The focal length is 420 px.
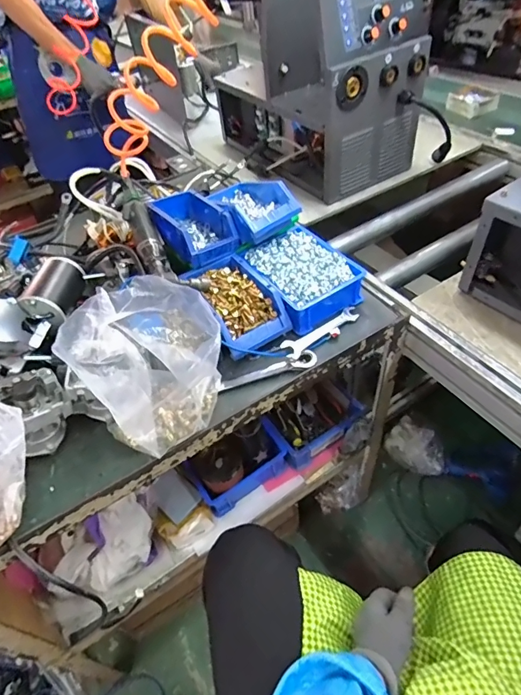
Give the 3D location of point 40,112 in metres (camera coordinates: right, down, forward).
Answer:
(-0.742, -0.793, 1.419)

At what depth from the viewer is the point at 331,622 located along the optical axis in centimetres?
55.6

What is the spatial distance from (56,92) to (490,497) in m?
1.749

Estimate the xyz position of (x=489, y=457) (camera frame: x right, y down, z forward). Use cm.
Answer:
(67.9, 32.7, 125.9)

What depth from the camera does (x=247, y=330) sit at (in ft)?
2.243

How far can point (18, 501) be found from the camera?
514 millimetres

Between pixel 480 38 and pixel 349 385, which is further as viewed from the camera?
pixel 480 38

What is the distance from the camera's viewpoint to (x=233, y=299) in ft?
2.264

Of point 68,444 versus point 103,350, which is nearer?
point 103,350

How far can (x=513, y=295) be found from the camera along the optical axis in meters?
0.708

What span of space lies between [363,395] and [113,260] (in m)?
0.765

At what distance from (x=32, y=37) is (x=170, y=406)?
1.303 meters

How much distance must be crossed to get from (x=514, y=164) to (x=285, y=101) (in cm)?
61.3

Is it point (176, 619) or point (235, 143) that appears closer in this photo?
point (176, 619)

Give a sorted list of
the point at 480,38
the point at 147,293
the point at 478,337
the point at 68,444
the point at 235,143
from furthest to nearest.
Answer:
the point at 480,38
the point at 235,143
the point at 478,337
the point at 68,444
the point at 147,293

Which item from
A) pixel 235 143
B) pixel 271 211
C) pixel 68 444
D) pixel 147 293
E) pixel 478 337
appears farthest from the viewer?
pixel 235 143

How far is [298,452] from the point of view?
933mm

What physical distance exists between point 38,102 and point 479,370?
5.042 ft

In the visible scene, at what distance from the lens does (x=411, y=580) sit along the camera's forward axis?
108.6 cm

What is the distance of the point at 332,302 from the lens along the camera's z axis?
2.398 feet

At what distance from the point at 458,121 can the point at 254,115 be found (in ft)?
2.027

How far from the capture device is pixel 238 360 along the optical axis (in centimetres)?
68.0

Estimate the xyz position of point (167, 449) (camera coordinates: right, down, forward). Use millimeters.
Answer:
(-126, 137, 575)
